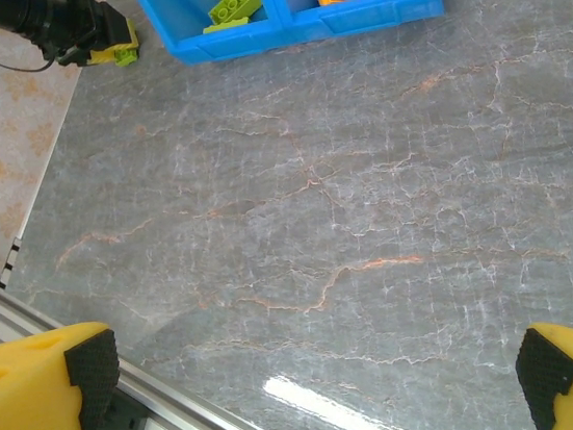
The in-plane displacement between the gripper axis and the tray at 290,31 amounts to 0.026m to the left and 0.035m up.
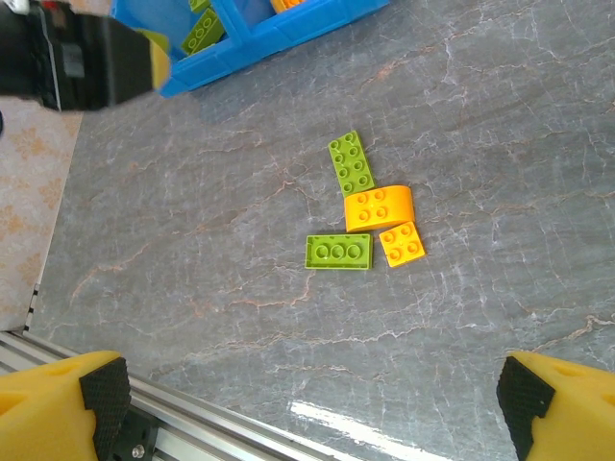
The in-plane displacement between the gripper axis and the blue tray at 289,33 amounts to 0.024m to the left and 0.084m up.
